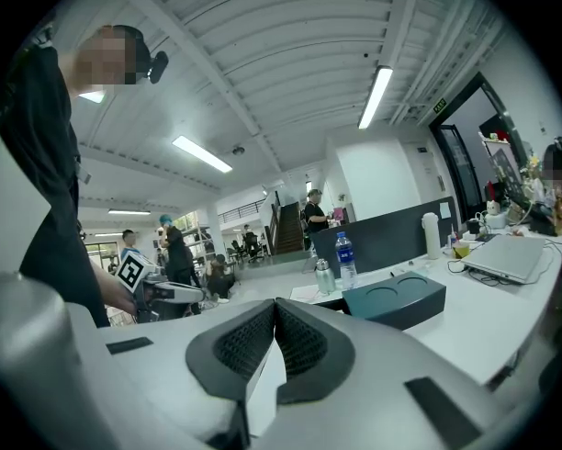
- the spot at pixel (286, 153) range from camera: 10 ft.
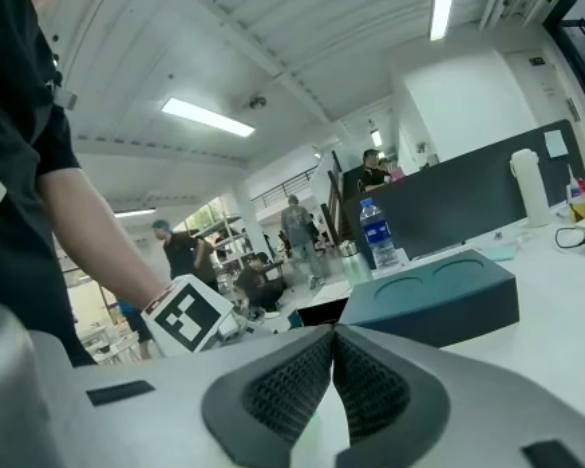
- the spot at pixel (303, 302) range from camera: 10 ft.
